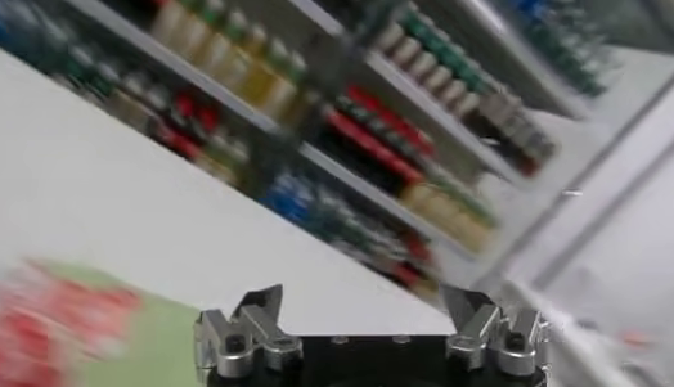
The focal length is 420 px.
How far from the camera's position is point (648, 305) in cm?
271.3

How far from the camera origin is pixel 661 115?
2.229m

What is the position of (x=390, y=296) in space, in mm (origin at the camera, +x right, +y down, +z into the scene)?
(78, 150, 619)

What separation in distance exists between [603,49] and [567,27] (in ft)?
0.630

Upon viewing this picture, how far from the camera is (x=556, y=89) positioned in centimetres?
150.9

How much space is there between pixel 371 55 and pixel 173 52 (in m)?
0.576

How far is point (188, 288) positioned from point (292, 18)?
1322 millimetres

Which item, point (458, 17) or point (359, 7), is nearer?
point (359, 7)

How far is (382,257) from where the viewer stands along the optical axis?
1.572m

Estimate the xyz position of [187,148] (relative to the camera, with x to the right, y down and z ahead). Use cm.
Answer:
(-46.2, -13.8, 129.8)

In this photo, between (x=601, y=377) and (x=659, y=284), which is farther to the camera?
(x=659, y=284)

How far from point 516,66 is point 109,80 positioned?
1.349 metres

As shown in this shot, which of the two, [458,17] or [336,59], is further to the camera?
[458,17]

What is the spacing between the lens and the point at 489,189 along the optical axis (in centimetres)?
185.9

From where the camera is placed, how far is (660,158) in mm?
2315

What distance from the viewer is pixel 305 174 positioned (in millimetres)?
1587

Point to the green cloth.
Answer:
[142,364]

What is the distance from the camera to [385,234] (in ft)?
5.368
